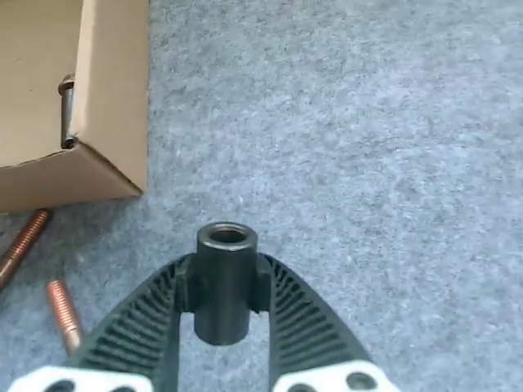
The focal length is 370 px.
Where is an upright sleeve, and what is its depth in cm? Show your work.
Pixel: (223, 311)
Endpoints: (219, 344), (224, 222)
Size in pixels = sqrt((224 - 219)^2 + (344 - 222)^2) = 122 px
Real size: about 3.9 cm
Distance from the camera = focal length * real size / size in pixels = 370 * 3.9 / 122 = 11.8 cm
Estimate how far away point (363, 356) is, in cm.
8.1
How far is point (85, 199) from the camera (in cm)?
20.1
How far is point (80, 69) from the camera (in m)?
0.156
